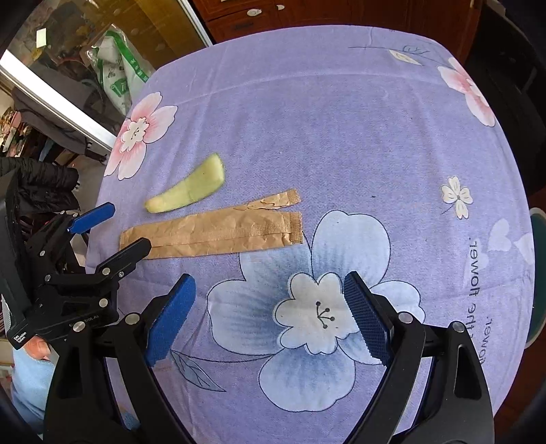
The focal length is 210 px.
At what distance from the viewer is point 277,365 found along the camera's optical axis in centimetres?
13.5

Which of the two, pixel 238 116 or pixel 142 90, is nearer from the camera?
pixel 238 116

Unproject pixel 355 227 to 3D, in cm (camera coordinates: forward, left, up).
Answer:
(14.9, -6.4, -0.6)

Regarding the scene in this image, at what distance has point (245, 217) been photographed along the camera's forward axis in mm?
167

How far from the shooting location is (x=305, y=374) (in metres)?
0.128

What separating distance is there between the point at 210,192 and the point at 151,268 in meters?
0.098

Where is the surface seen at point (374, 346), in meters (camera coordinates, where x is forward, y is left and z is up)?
(0.069, -0.044, -0.053)

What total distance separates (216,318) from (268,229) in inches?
3.35

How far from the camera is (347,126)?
172 millimetres

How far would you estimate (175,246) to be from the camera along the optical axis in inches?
7.05

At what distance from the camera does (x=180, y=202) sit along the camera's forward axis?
0.615 feet

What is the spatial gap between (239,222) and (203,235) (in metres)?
0.036

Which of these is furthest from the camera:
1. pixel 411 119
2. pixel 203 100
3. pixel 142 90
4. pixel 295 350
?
pixel 142 90

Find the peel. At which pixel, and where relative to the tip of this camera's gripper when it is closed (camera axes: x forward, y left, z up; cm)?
(187, 191), offset (5.8, 7.9, 6.4)

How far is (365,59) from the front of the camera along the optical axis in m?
0.190

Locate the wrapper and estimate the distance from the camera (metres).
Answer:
(218, 232), 0.171 metres

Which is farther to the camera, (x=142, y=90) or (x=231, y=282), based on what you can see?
(x=142, y=90)

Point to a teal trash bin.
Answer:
(539, 273)

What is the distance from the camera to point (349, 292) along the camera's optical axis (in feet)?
0.353

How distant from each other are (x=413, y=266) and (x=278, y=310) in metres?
0.108
